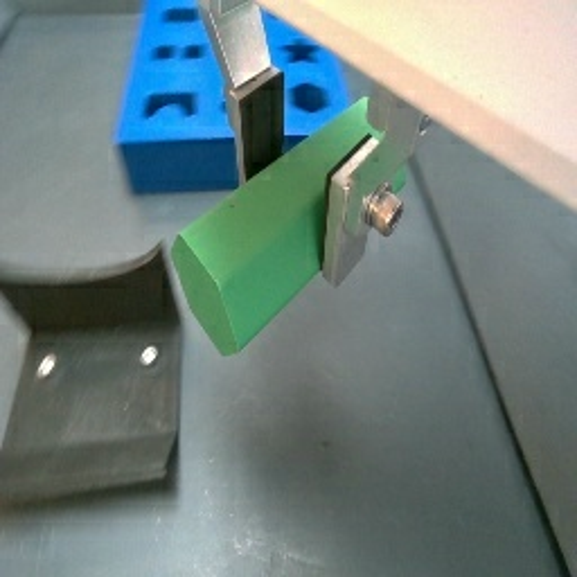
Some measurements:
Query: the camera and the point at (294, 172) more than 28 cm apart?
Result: No.
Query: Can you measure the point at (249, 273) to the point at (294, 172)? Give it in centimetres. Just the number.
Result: 3.7
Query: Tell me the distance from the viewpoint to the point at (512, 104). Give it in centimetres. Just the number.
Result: 5.4
